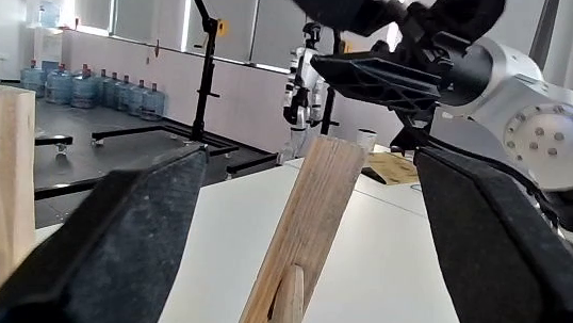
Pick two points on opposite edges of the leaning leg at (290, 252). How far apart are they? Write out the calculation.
Actual size ≈ 2.6 cm
Edges: (269, 244), (322, 265)
Size in the image = √((322 - 269)² + (265 - 244)²) = 57 px
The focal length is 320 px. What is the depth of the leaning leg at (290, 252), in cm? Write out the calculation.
Depth = focal length × actual size / size in the image = 320 × 2.6 / 57 = 14.6 cm
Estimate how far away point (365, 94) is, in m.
0.170
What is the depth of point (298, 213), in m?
0.146
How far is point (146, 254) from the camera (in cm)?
6.5
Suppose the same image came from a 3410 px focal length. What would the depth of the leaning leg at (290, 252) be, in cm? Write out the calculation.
Depth = focal length × actual size / size in the image = 3410 × 2.6 / 57 = 155.5 cm
